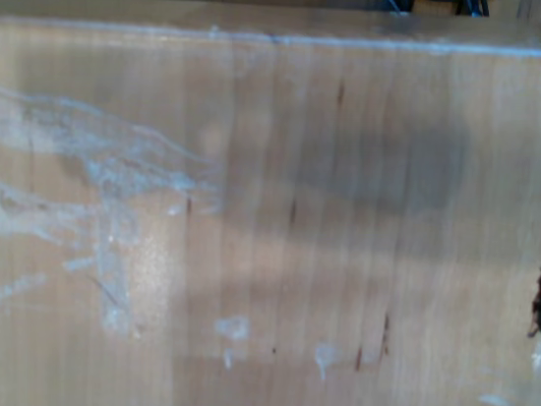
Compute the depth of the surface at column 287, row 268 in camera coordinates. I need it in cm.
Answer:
11 centimetres
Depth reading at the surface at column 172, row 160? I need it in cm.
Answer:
11 centimetres
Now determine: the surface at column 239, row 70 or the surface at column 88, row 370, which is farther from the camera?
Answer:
the surface at column 88, row 370
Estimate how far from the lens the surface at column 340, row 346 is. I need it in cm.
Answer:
12 centimetres
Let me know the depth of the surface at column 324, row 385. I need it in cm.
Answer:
12 centimetres
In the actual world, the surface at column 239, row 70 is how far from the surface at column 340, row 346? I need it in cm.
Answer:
6 centimetres
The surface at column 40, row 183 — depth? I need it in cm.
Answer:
11 centimetres
